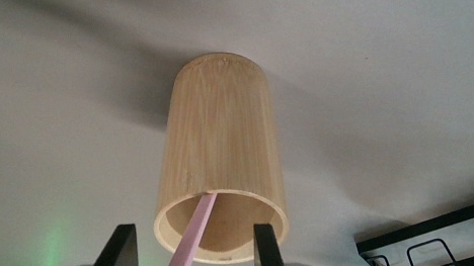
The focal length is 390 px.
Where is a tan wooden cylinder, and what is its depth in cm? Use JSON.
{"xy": [222, 152], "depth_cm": 22.9}
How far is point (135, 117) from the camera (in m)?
0.34
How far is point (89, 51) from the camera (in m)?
0.29
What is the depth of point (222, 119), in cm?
24.9
